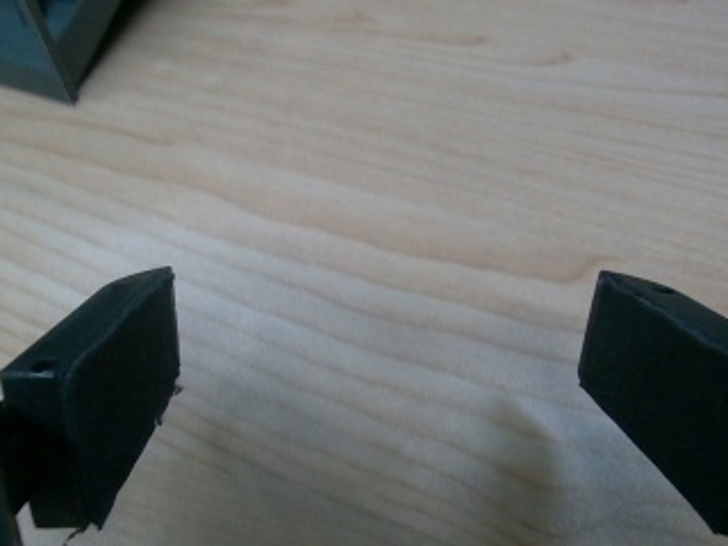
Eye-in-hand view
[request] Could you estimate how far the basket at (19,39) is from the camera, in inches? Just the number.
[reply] 6.1
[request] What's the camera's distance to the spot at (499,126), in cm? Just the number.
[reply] 17.3
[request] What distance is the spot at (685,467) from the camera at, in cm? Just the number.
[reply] 7.5
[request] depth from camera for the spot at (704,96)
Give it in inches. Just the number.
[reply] 7.5
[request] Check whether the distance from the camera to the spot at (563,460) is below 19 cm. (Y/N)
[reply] Y
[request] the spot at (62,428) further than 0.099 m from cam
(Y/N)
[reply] N
